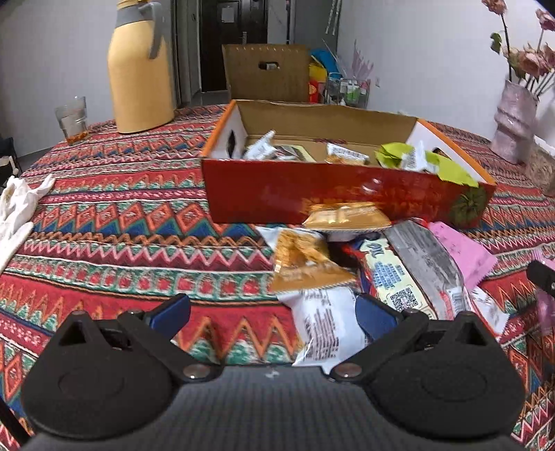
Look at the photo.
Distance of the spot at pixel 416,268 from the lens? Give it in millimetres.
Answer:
150 mm
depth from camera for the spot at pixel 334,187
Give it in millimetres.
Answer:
220 mm
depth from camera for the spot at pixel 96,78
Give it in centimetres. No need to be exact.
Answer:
192 cm
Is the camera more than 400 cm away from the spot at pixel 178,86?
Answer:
No
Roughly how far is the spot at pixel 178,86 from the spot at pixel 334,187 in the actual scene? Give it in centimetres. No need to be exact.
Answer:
378 cm
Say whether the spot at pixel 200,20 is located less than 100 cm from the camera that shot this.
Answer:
No
